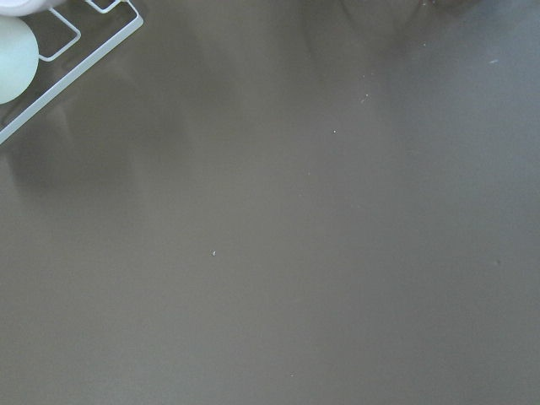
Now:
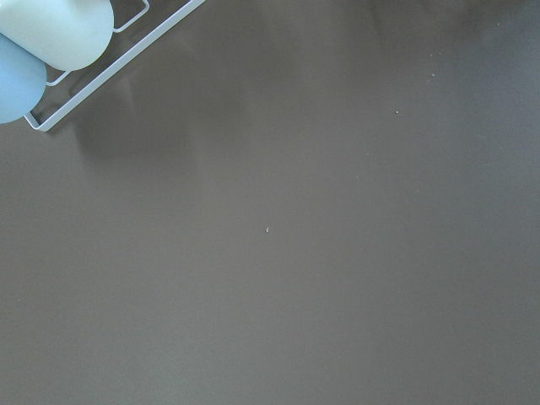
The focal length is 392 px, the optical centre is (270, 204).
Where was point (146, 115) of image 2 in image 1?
[83, 143]
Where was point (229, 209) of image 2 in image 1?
[173, 235]
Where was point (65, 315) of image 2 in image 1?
[5, 356]
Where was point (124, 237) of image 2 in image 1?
[65, 270]
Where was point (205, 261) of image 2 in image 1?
[152, 290]
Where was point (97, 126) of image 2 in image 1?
[32, 156]
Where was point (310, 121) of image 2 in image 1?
[250, 144]
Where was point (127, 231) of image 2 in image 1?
[69, 264]
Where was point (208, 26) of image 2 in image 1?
[144, 52]
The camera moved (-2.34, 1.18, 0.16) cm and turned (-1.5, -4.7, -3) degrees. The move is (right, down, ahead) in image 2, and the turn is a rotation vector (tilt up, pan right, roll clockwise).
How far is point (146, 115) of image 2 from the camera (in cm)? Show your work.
Same point in image 1: (83, 143)
Lens distortion: small
Corrected for the turn = (83, 143) rotated by (1.5, 4.7, 3) degrees = (124, 126)
Shift in x = 124 - 146 = -22 px
Pixels from centre = 124 - 270 = -146 px
Depth = (focal length * move right - pixels from centre * move ahead) / shift = (392 * (-2.34) - (-146) * 0.16) / (-22) = (-917.28 - (-23.36)) / (-22) = -893.92 / (-22) = 40.6 cm
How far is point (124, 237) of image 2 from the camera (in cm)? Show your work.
Same point in image 1: (65, 270)
Lens distortion: small
Corrected for the turn = (65, 270) rotated by (1.5, 4.7, 3) degrees = (102, 248)
Shift in x = 102 - 124 = -22 px
Pixels from centre = 102 - 270 = -168 px
Depth = (focal length * move right - pixels from centre * move ahead) / shift = (392 * (-2.34) - (-168) * 0.16) / (-22) = (-917.28 - (-26.88)) / (-22) = -890.4 / (-22) = 40.5 cm
